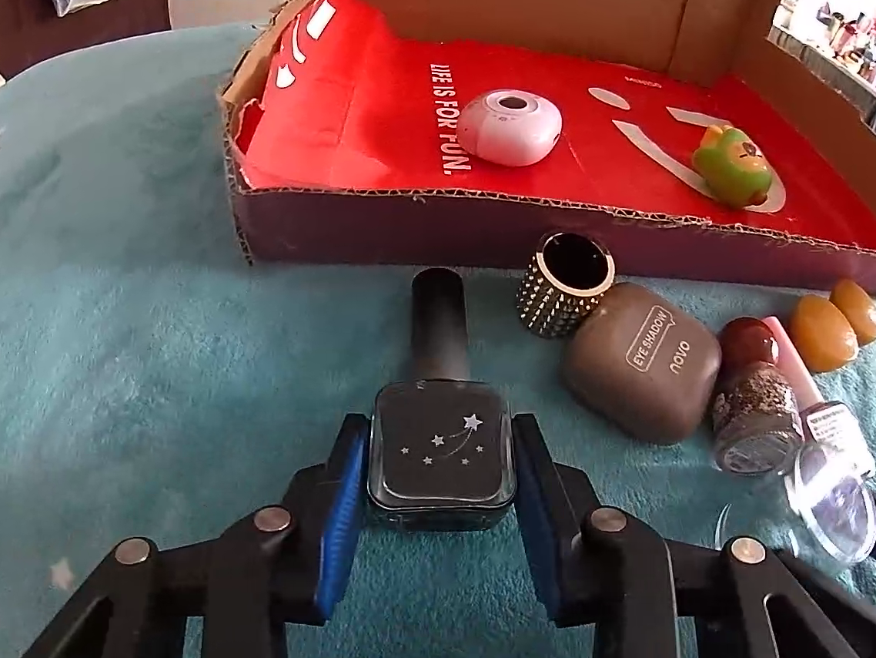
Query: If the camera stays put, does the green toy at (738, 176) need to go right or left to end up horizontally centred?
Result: Left.
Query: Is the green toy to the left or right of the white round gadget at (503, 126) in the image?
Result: Right.
